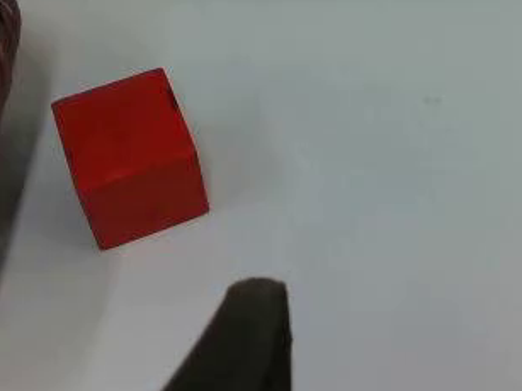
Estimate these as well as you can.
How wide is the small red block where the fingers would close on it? 4.8 cm
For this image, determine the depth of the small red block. 41.9 cm
